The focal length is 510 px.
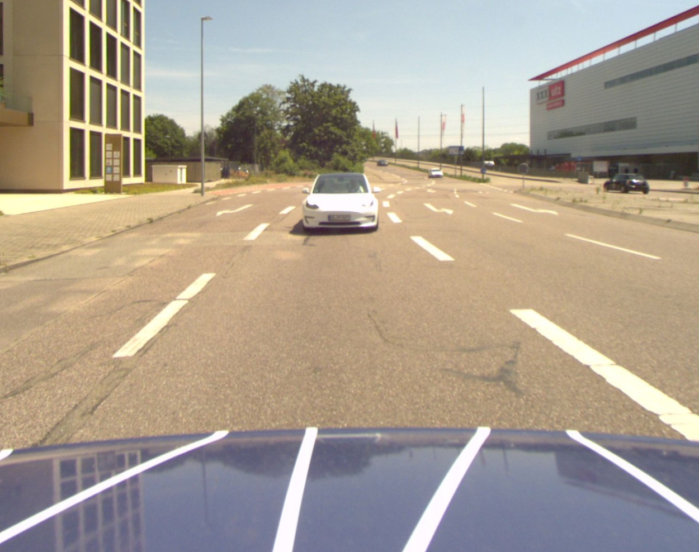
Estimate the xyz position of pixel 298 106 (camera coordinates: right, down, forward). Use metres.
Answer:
(-7.78, -24.56, 70.78)

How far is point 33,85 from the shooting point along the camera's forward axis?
85.0 ft

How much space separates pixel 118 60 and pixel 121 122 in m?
4.42

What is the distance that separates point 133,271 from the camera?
875 cm

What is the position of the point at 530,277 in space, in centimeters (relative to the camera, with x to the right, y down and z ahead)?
(261, -3, 790)

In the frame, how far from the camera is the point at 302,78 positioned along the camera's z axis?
70578mm

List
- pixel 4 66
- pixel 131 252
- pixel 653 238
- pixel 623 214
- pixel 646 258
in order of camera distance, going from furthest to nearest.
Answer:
1. pixel 4 66
2. pixel 623 214
3. pixel 653 238
4. pixel 131 252
5. pixel 646 258

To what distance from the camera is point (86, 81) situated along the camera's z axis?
28638 millimetres

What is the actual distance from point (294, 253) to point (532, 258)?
4.39 m

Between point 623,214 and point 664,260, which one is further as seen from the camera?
point 623,214

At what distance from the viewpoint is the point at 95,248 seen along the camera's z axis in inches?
453

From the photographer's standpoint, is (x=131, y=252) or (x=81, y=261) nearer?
(x=81, y=261)

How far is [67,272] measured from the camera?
8.80 metres

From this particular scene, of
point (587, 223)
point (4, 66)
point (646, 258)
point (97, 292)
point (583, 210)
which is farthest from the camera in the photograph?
point (4, 66)

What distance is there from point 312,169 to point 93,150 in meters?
35.8

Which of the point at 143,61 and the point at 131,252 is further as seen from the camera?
the point at 143,61

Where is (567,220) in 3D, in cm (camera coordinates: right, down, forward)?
(637, -172, 1565)

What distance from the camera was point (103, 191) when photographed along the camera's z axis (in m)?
29.3

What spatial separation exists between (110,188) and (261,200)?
10.0m

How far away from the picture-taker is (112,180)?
28.4 m

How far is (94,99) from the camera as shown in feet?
99.6

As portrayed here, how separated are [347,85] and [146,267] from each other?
66925 mm

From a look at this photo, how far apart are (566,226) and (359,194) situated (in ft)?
18.5
